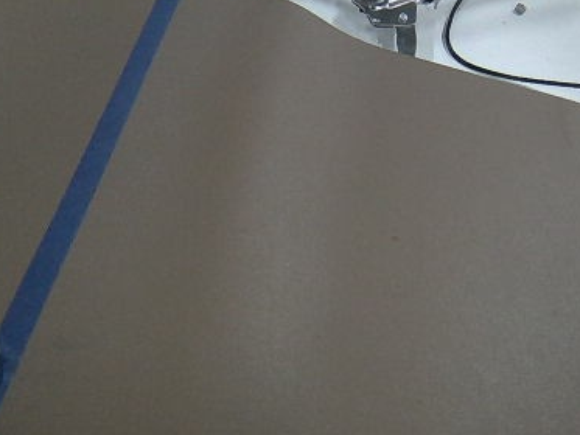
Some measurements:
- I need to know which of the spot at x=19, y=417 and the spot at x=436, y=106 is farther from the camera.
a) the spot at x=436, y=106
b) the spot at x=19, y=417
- a
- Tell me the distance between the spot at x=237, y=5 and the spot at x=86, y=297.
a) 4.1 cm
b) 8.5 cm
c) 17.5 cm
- c
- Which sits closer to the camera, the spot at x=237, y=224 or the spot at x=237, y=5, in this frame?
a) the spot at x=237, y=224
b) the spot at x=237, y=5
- a
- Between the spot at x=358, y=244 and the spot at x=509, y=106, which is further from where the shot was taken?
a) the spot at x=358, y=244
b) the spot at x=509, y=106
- b
